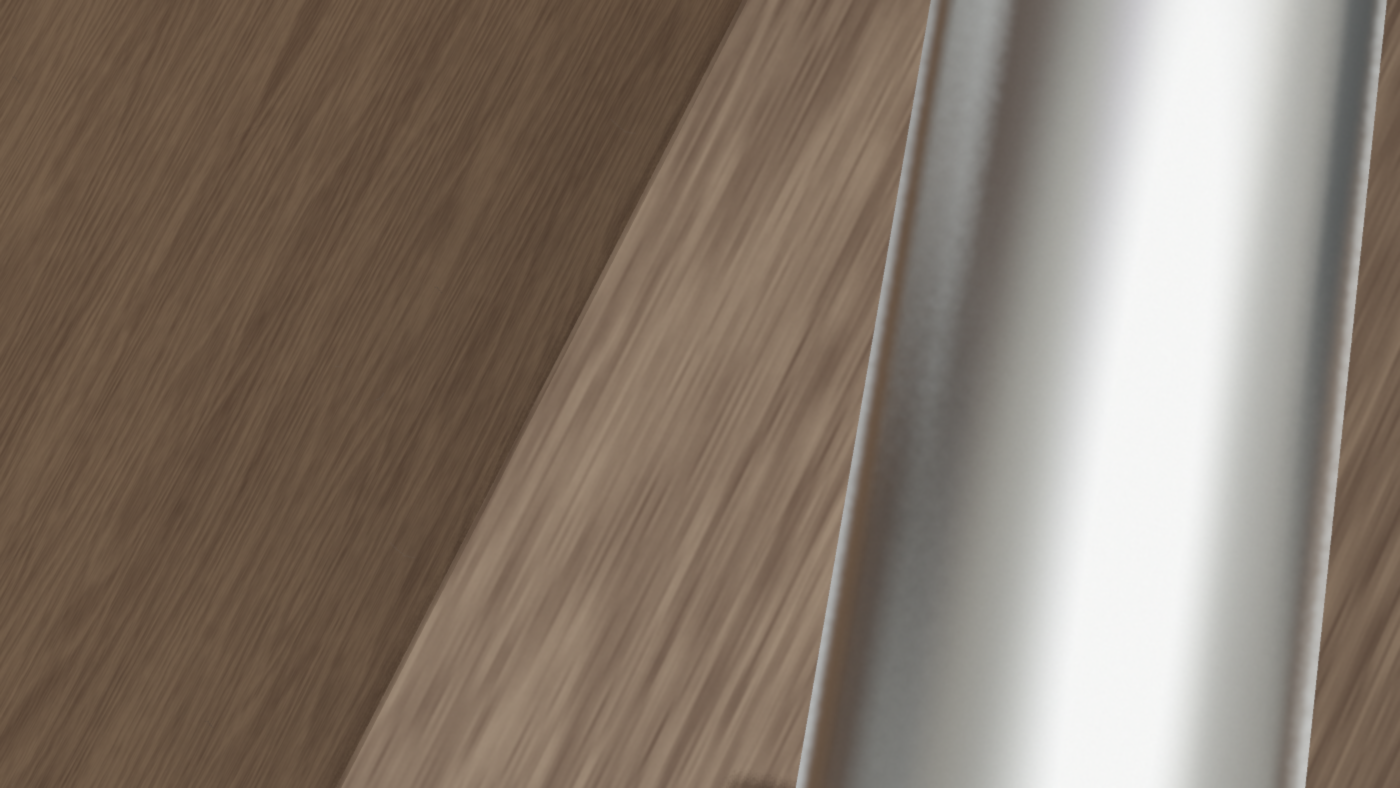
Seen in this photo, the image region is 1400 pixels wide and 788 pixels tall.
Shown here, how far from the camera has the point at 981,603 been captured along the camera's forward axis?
269mm

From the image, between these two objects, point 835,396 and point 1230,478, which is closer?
point 1230,478

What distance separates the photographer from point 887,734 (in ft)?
0.89

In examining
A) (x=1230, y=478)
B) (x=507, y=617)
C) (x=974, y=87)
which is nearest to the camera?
(x=1230, y=478)

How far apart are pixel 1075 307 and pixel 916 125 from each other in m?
0.05

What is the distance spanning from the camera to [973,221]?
0.952 feet

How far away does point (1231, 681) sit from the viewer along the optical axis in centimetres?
26.7

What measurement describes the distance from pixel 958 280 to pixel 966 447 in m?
0.03

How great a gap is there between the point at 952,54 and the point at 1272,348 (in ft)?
0.21

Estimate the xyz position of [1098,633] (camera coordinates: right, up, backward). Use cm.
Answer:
(5.0, -3.0, -26.4)

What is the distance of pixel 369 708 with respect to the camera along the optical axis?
1478 millimetres

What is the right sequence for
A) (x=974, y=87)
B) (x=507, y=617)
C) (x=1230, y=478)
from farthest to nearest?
1. (x=507, y=617)
2. (x=974, y=87)
3. (x=1230, y=478)

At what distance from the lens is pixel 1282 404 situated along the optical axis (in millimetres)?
279

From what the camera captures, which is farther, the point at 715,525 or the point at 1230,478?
the point at 715,525

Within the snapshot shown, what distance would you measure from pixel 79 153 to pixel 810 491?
3.062 ft

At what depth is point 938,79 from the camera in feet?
1.01

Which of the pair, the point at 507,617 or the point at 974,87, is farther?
the point at 507,617

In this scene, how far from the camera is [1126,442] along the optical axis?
10.66 inches

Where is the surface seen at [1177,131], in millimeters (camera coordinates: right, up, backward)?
(64, 35, -283)

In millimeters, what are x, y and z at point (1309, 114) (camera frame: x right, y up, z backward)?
(83, 38, -290)

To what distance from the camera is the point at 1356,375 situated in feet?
2.53

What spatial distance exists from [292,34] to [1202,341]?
1.34 meters

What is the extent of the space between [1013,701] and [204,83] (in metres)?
1.36
